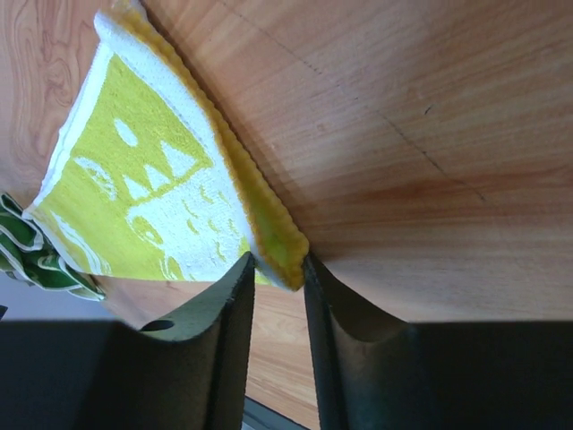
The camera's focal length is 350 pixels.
How do point <416, 19> and point <187, 28> compare, which is closer to the camera?
point <416, 19>
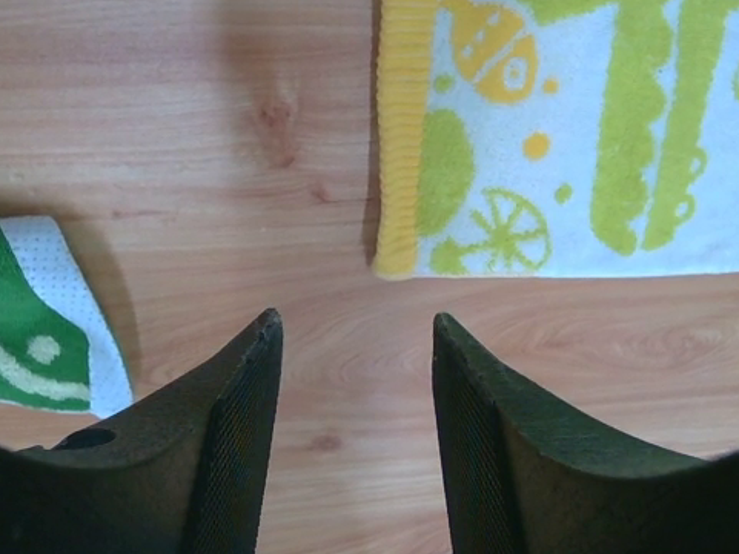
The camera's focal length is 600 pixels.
How do point <530, 181> and point <487, 462> compare, which is closer to the camera?
point <487, 462>
